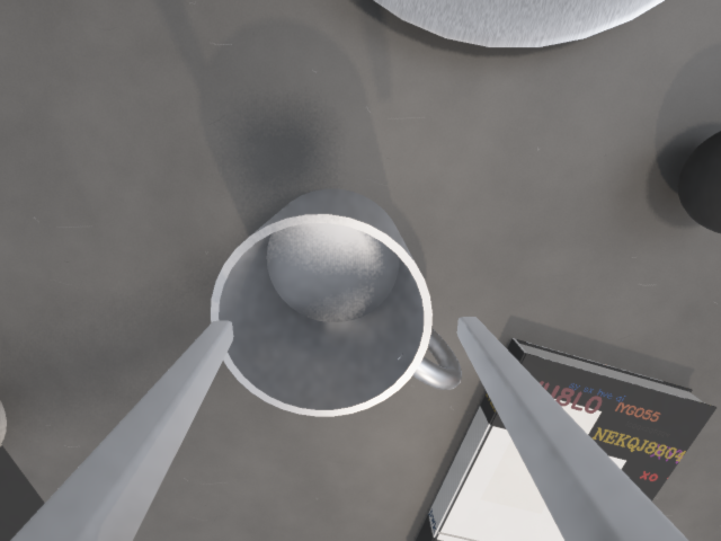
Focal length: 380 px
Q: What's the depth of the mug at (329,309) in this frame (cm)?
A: Estimated at 23 centimeters.
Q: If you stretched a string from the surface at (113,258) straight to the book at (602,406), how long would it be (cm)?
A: Best guess: 31 centimeters.
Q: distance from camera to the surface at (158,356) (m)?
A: Approximately 0.24 meters.
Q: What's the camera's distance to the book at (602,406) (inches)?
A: 9 inches from the camera.
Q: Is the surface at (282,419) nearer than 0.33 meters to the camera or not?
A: yes
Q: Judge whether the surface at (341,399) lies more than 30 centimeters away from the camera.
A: no
